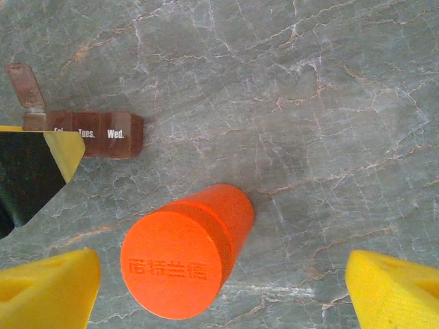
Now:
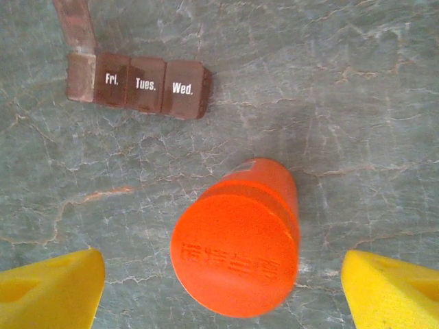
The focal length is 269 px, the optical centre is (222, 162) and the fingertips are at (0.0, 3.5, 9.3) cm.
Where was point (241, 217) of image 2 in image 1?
[171, 229]
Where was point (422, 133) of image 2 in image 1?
[350, 144]
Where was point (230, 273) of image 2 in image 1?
[169, 279]
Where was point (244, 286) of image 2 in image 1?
[182, 288]
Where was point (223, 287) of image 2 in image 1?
[166, 293]
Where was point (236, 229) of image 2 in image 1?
[169, 240]
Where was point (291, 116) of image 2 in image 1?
[239, 143]
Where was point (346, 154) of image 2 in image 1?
[291, 171]
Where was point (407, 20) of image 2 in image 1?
[318, 55]
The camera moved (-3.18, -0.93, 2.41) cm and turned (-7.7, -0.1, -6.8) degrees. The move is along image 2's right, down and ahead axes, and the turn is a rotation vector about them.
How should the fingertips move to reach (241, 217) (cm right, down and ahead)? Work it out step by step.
In image 1: (171, 229)
Lens distortion: small
With the camera's turn undone = (171, 229) rotated by (7.7, 0.1, 6.8) degrees = (167, 185)
Disparity in x = 167 − 241 = -74 px
Pixels from centre = 167 − 222 = -55 px
Depth = (focal length × move right − pixels from centre × move ahead) / disparity = (269 × (-3.18) − (-55) × 2.41) / (-74) = (-855.42 − (-132.55)) / (-74) = -722.87 / (-74) = 9.8 cm
Right of the camera = (x − centre x) × depth / focal length = (241 − 222) × 9.8 / 269 = 0.7 cm
Down from the camera = (y − centre y) × depth / focal length = (217 − 162) × 9.8 / 269 = 2.0 cm
Offset = (right, down, depth) − fingertips = (0.7, 2.0, 9.8) − (0.0, 3.5, 9.3) = (0.7, -1.5, 0.5) cm
Is that point where the fingertips would close? maybe
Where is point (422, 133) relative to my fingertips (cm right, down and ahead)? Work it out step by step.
In image 1: (350, 144)
Lens distortion: small
With the camera's turn undone = (350, 144) rotated by (7.7, 0.1, 6.8) degrees = (356, 123)
Disparity in x = 356 − 422 = -66 px
Pixels from centre = 356 − 222 = 134 px
Depth = (focal length × move right − pixels from centre × move ahead) / disparity = (269 × (-3.18) − 134 × 2.41) / (-66) = (-855.42 − 322.94) / (-66) = -1178.36 / (-66) = 17.9 cm
Right of the camera ≈ 13.5 cm
Down from the camera ≈ -2.0 cm
Offset = (right, down, depth) − fingertips = (13.5, -2.0, 17.9) − (0.0, 3.5, 9.3) = (13.5, -5.5, 8.6) cm
Is that point where the fingertips would close? no
